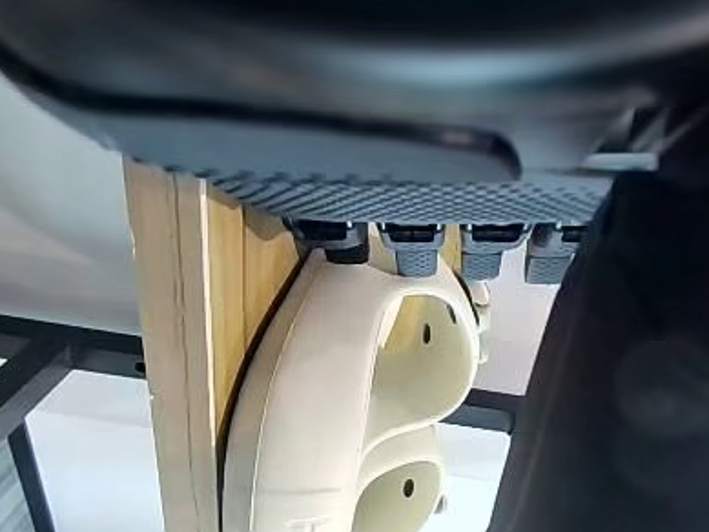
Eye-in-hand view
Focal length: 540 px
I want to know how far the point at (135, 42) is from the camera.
5.0 centimetres.
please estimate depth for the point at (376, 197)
7.6 centimetres.
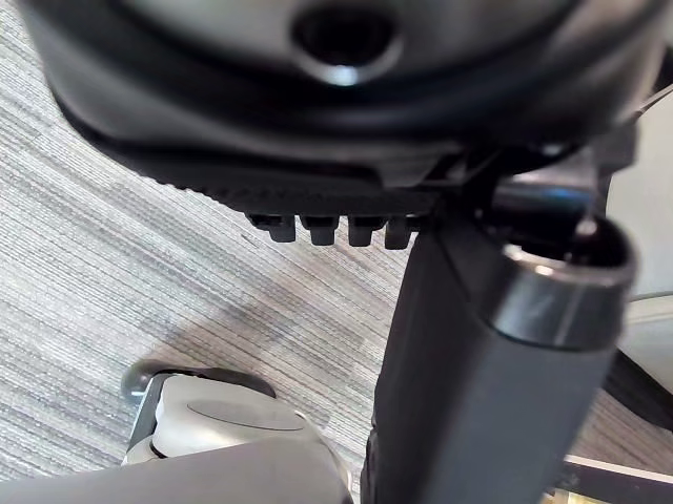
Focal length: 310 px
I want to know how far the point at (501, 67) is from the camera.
3.8 centimetres.
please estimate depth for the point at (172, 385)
30.4 centimetres.
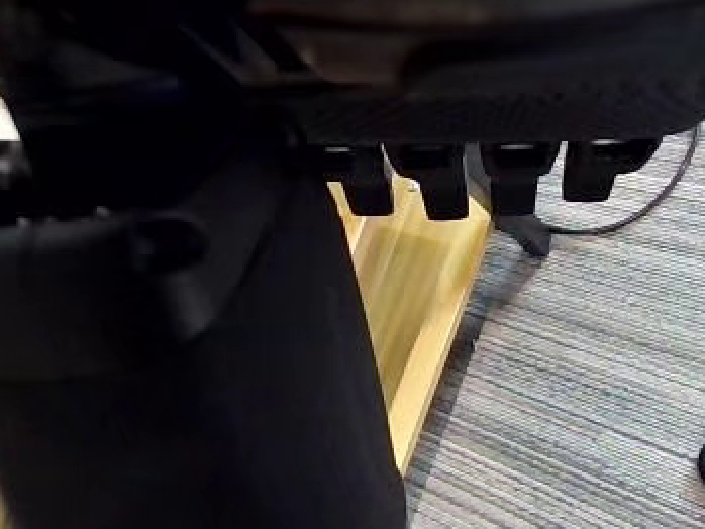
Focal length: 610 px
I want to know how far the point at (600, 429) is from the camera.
52.3 centimetres.
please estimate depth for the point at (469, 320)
62.1 centimetres.
